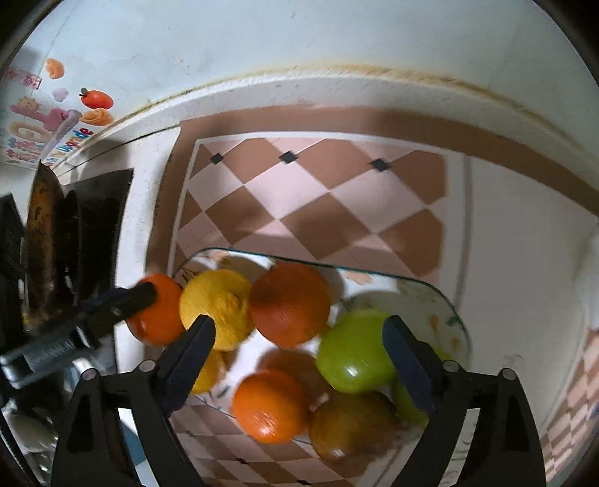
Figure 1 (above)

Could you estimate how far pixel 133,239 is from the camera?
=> around 25.5 centimetres
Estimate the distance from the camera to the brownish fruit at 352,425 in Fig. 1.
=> around 11.0 centimetres
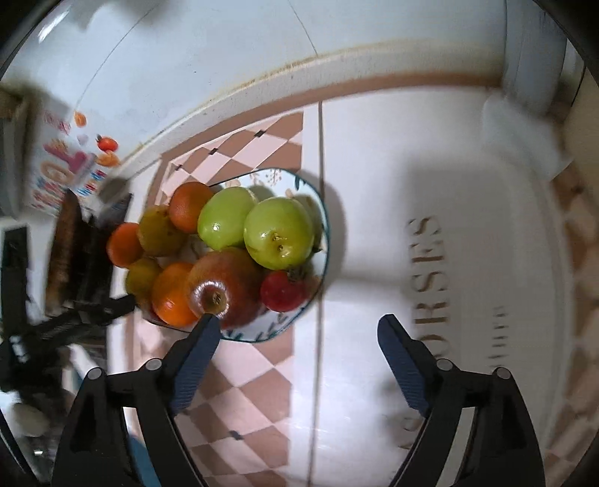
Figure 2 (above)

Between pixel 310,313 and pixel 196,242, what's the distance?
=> around 15.6 centimetres
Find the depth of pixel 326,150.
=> around 21.8 centimetres
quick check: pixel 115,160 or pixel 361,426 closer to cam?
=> pixel 361,426
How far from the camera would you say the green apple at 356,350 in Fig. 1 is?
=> around 12.1 centimetres
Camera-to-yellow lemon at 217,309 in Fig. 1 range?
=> around 13.8 centimetres
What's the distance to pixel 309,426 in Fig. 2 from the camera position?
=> around 15.4 centimetres
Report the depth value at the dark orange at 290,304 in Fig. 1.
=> around 12.5 centimetres
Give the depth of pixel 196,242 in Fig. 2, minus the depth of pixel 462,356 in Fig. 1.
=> 12.3 centimetres
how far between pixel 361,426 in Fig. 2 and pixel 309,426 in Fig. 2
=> around 4.4 centimetres
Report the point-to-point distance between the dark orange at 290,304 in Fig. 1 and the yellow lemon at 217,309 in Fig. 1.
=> around 5.0 centimetres
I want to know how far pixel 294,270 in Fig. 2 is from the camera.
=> around 15.5 centimetres
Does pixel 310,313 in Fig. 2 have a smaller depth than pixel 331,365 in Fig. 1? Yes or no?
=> no
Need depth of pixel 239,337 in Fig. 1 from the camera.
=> around 14.6 centimetres
